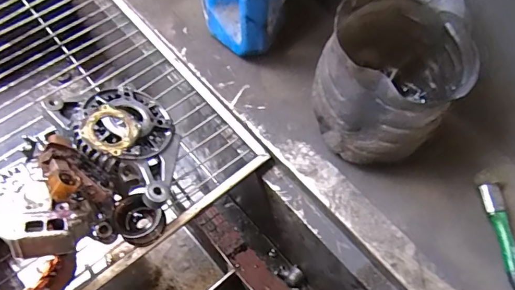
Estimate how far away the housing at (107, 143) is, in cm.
47.4
